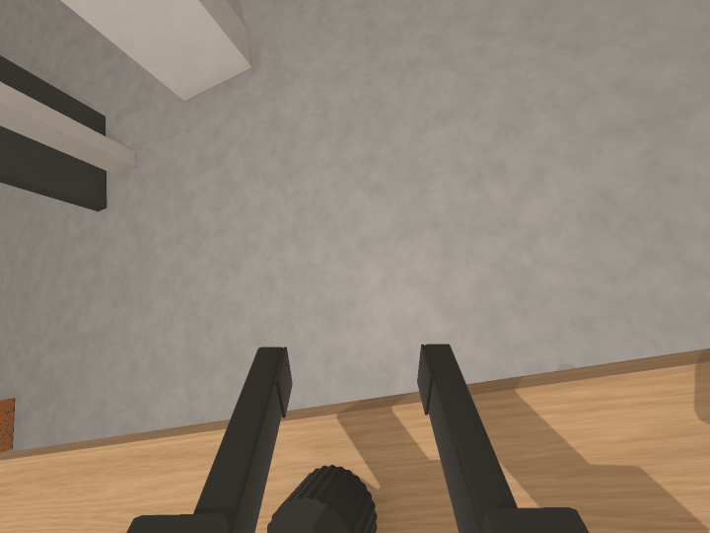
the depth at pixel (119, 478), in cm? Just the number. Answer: 19.3
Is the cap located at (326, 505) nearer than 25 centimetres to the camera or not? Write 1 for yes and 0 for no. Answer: 1
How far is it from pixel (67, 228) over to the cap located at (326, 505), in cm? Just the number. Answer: 167.3
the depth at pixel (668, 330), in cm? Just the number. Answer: 62.9
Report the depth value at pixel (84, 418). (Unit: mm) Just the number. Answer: 1073
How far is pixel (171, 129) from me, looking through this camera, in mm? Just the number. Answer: 1173
